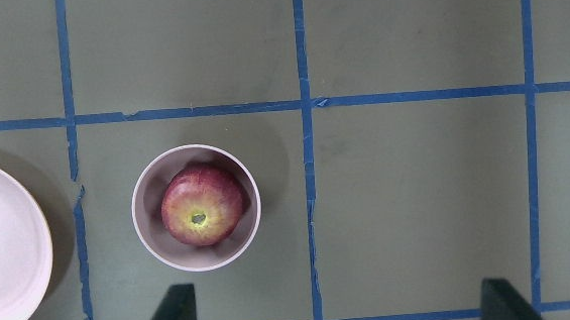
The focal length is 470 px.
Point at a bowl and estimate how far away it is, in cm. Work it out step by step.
Position in the image: (185, 257)
Endpoints: (132, 207), (260, 207)
Apparent size = 260 - 132 = 128 px
Actual size: about 12.0 cm
Depth = focal length * actual size / apparent size = 470 * 12.0 / 128 = 44.1 cm
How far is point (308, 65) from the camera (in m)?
0.485
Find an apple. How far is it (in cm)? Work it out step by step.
Position in the image: (203, 202)
Endpoints: (190, 244), (215, 167)
Apparent size = sqrt((215 - 190)^2 + (244 - 167)^2) = 81 px
Actual size: about 7.4 cm
Depth = focal length * actual size / apparent size = 470 * 7.4 / 81 = 42.9 cm
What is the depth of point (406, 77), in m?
0.487
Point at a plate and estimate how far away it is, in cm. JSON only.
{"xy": [12, 232], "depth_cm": 48.5}
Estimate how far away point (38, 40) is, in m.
0.479
